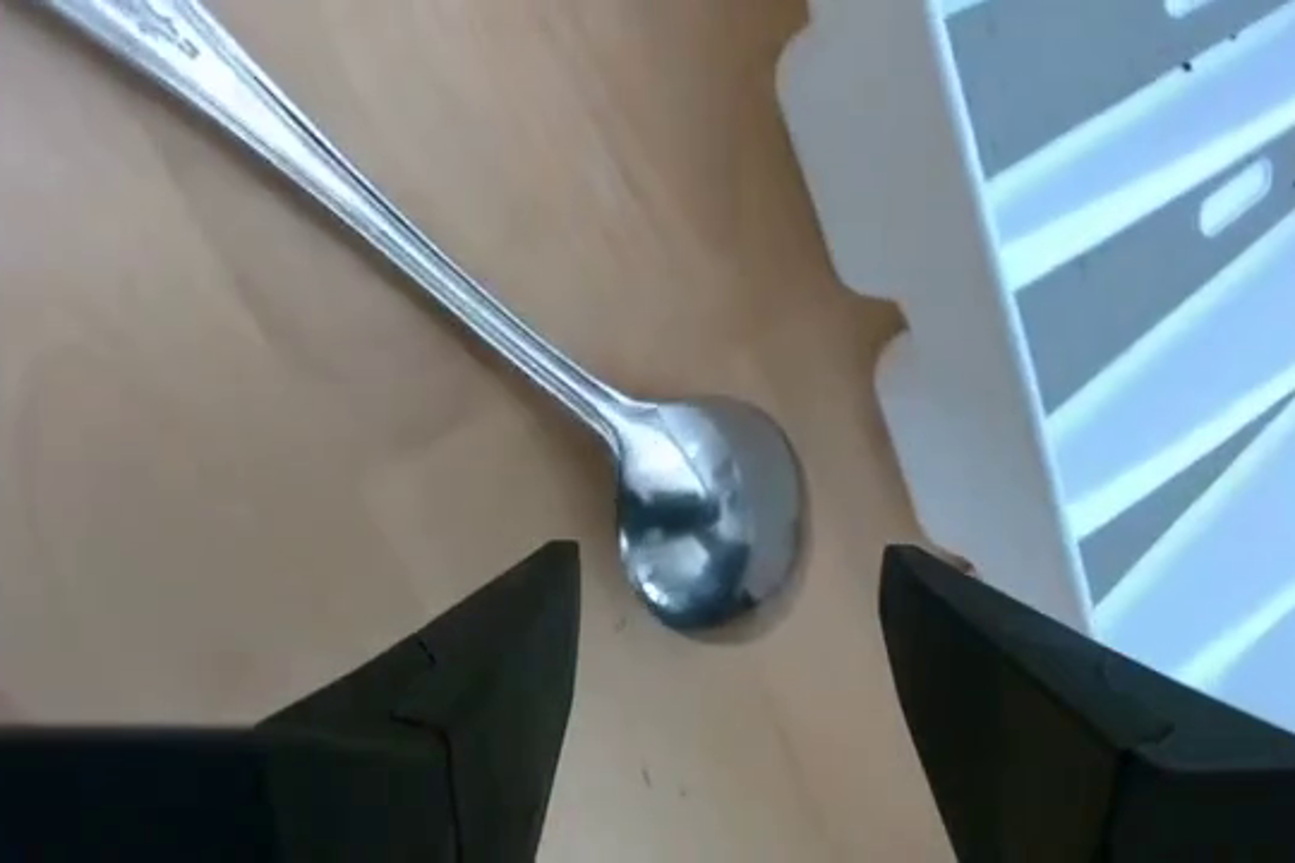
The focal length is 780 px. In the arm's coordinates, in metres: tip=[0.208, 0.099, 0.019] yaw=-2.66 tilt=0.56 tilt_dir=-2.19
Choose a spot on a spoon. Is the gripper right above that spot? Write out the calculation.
Spoon: pixel (708, 502)
Going straight down, the gripper lands at: (646, 527)
Offset right in the picture ≈ 0.012 m
Offset up in the picture ≈ 0.004 m
Picture right, in the arm's axes = (cos(yaw), sin(yaw)) = (cos(-2.66), sin(-2.66)) = (-0.886, -0.463)
Picture up, in the arm's axes = (-sin(yaw), cos(yaw)) = (0.463, -0.886)
Move = offset right * picture right + offset up * picture up = 0.012 * (-0.886, -0.463) + 0.004 * (0.463, -0.886) = (-0.009, -0.009) m
Target = tip + move = (0.208, 0.099) + (-0.009, -0.009) = (0.199, 0.090) m
Distance to move = sqrt((-0.009)^2 + (-0.009)^2) = 0.013 m
Lined up (within 0.02 m)? 0.013 < 0.02, so yes
